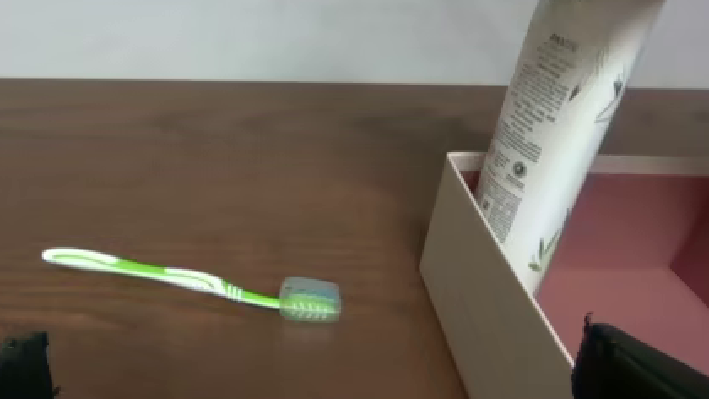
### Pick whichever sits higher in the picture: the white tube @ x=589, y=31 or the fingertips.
The white tube @ x=589, y=31.

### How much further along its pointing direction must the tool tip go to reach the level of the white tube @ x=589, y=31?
Approx. 16.5cm.

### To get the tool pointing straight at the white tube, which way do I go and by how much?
Right by 12.4cm, then up by 1.9cm.

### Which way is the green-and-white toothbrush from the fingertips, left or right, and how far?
Right by 0.4cm.

